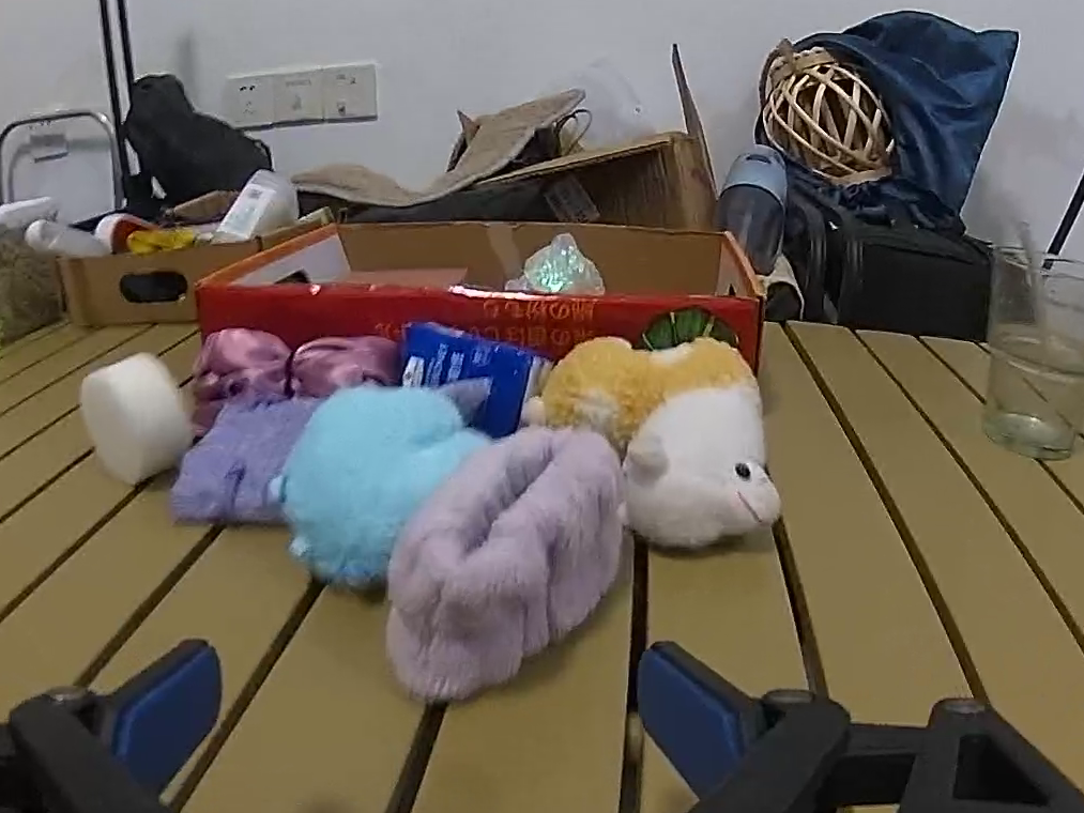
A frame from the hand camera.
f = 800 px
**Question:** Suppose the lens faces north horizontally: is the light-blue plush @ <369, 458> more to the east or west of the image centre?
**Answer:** west

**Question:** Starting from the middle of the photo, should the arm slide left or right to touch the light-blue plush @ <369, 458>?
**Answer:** left

